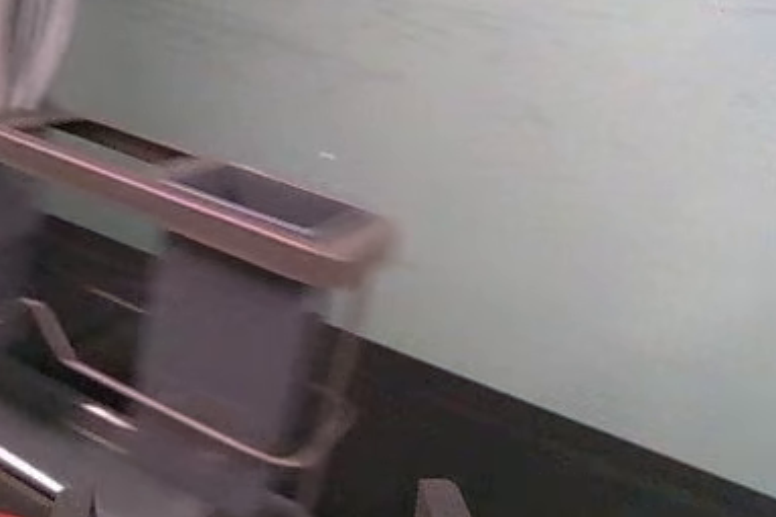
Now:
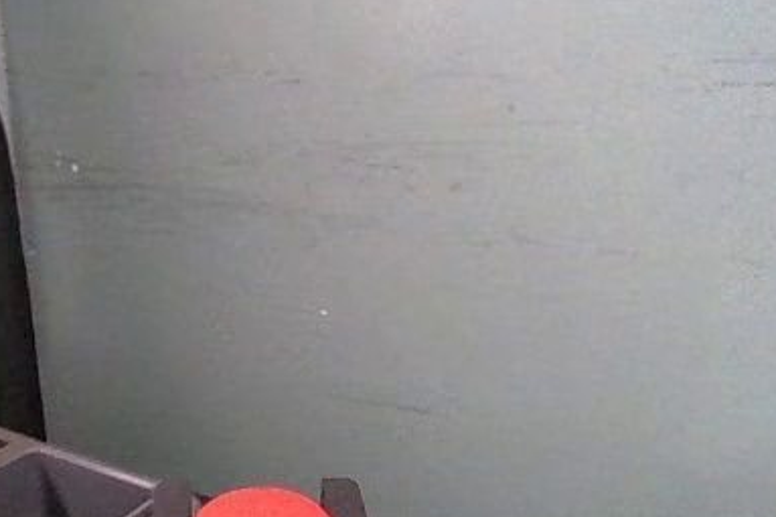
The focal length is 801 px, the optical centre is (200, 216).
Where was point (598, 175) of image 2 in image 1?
[622, 73]
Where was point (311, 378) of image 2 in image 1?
hidden
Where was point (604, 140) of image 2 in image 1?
[637, 42]
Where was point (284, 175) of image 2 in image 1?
[321, 17]
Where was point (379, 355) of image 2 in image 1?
[371, 205]
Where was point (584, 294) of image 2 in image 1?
[577, 179]
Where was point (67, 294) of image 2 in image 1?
[65, 97]
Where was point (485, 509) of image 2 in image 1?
[432, 356]
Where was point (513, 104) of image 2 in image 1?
out of view
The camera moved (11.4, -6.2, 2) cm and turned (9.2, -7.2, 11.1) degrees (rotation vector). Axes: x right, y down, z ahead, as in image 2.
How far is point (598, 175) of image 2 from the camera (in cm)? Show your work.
Match in image 1: (622, 73)
Lens distortion: small
Corrected for the turn = (622, 73) rotated by (-9.2, 7.2, -11.1) degrees = (721, 105)
Shift in x = 721 - 598 = 123 px
Pixels from centre = 721 - 200 = 521 px
Depth = (focal length * move right - pixels from centre * move ahead) / shift = (801 * 11.4 - 521 * 2) / 123 = (9131.4 - 1042) / 123 = 8089.4 / 123 = 65.8 cm
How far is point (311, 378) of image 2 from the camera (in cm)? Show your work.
Match in image 1: hidden, so can't triangulate
Depth ≈ 83.8 cm
